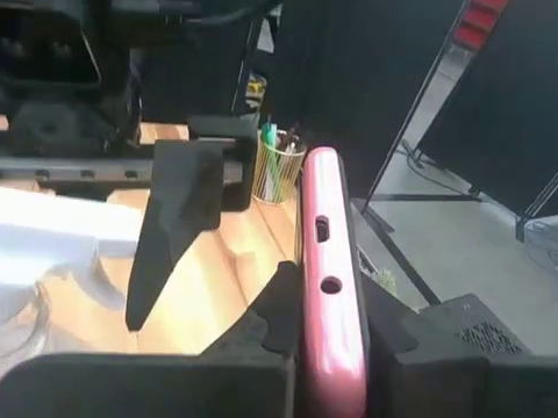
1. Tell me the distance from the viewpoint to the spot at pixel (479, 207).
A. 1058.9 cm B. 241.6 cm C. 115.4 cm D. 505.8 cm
B.
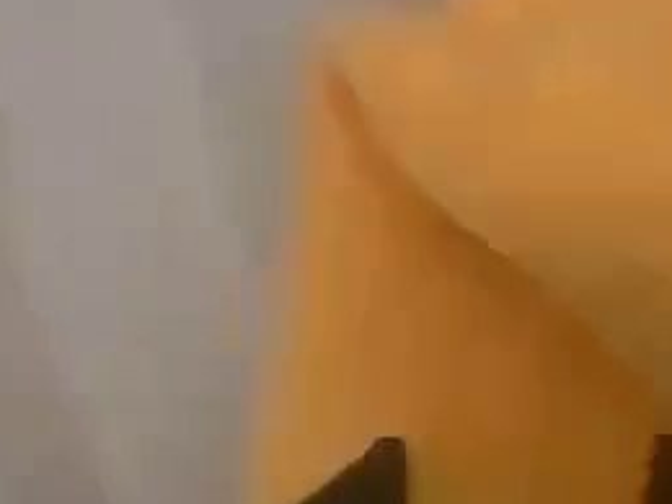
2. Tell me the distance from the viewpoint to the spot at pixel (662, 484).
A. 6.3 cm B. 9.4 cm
B.
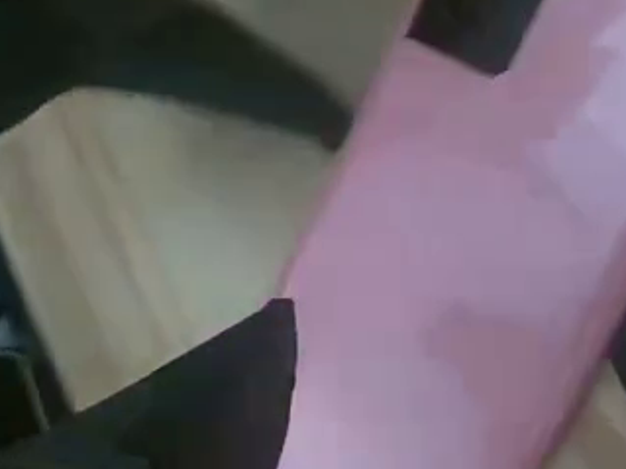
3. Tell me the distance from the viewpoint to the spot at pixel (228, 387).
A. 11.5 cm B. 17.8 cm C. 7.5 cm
C.
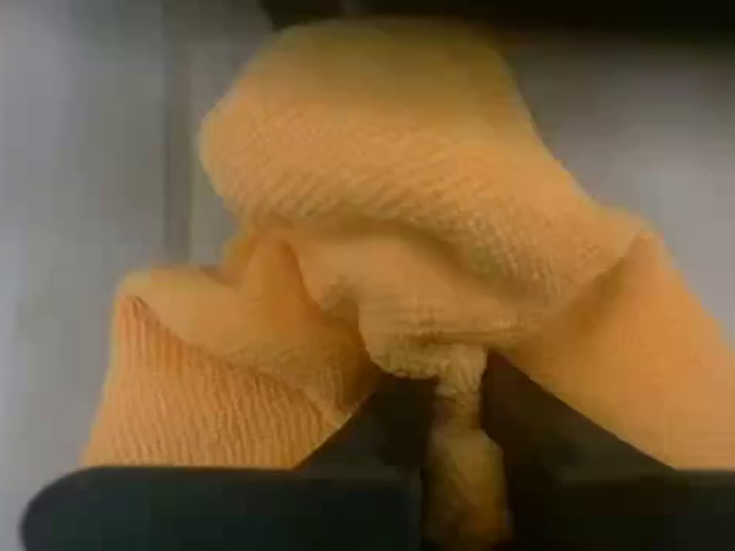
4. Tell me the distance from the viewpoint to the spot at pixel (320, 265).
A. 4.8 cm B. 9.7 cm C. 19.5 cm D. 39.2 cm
B.
